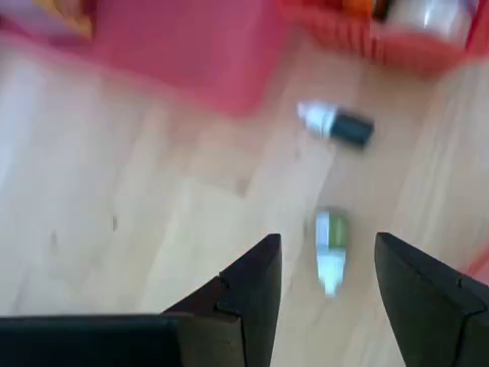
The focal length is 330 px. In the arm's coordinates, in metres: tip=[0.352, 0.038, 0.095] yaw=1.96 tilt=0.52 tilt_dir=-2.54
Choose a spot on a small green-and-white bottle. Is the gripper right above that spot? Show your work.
Small green-and-white bottle: at (330, 226)
Spot straight below the gripper: (331, 242)
Offset right in the picture ≈ -0.001 m
Offset up in the picture ≈ 0.009 m
Picture right, in the arm's axes = (cos(yaw), sin(yaw)) = (cos(1.96), sin(1.96)) = (-0.379, 0.925)
Picture up, in the arm's axes = (-sin(yaw), cos(yaw)) = (-0.925, -0.379)
Move = offset right · picture right + offset up · picture up = -0.001 · (-0.379, 0.925) + 0.009 · (-0.925, -0.379) = (-0.008, -0.004) m
Goal = tip + move = (0.352, 0.038) + (-0.008, -0.004) = (0.344, 0.034) m
Length of the move = √((-0.008)² + (-0.004)²) = 0.009 m
Lined up (within 0.02 m)? 0.009 < 0.02, so yes
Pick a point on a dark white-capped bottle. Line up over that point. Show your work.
Dark white-capped bottle: at (338, 125)
Spot straight below the gripper: (331, 242)
Offset right in the picture ≈ 0.006 m
Offset up in the picture ≈ 0.071 m
Picture right, in the arm's axes = (cos(yaw), sin(yaw)) = (cos(1.96), sin(1.96)) = (-0.379, 0.925)
Picture up, in the arm's axes = (-sin(yaw), cos(yaw)) = (-0.925, -0.379)
Move = offset right · picture right + offset up · picture up = 0.006 · (-0.379, 0.925) + 0.071 · (-0.925, -0.379) = (-0.068, -0.021) m
Goal = tip + move = (0.352, 0.038) + (-0.068, -0.021) = (0.284, 0.017) m
Length of the move = √((-0.068)² + (-0.021)²) = 0.071 m
Lined up before moving (within 0.02 m)? 0.071 ≥ 0.02, so no
